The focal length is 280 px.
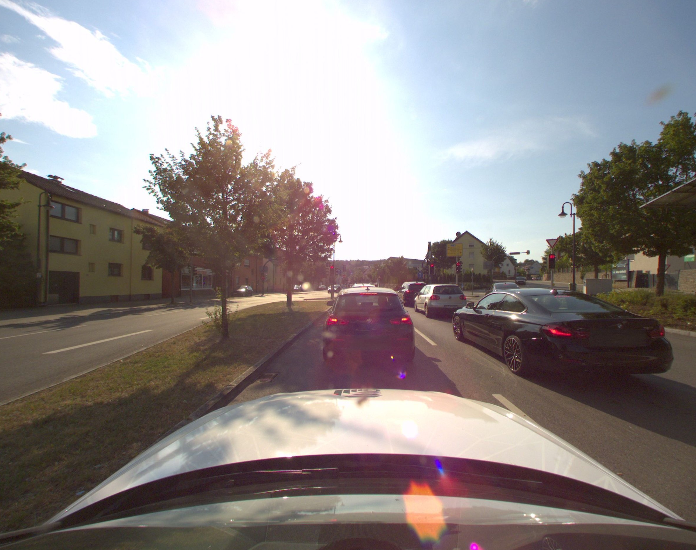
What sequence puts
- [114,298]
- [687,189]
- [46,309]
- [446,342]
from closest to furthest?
[446,342] → [687,189] → [46,309] → [114,298]

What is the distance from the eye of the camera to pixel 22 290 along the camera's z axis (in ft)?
55.5

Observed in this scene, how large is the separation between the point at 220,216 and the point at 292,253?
1113cm

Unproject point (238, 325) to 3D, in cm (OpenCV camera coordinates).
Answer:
(-372, 171, 979)

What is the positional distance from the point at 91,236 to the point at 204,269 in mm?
11022

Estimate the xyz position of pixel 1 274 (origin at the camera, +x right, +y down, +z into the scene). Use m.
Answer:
(-19.07, 0.01, 16.07)

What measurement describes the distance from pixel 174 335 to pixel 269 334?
316 centimetres

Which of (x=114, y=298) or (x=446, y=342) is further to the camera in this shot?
(x=114, y=298)

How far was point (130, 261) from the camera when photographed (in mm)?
24569

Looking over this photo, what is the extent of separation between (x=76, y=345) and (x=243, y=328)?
13.4 feet

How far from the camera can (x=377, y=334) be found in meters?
4.83

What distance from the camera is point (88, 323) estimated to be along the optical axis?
1194cm

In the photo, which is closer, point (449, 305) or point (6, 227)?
point (449, 305)

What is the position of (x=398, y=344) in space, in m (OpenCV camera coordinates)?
(0.88, 1.18, 4.84)

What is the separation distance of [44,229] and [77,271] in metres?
3.27

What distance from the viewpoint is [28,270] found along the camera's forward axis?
17460 mm

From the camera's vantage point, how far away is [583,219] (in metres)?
14.0

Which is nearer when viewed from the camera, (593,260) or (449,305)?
(449,305)

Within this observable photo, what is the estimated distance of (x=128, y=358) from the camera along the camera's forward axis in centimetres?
555

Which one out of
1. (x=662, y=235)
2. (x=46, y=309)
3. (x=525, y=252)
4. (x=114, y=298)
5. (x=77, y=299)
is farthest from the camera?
(x=525, y=252)

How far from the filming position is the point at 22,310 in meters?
16.3

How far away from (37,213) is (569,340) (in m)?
26.6

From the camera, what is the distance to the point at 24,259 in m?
17.4
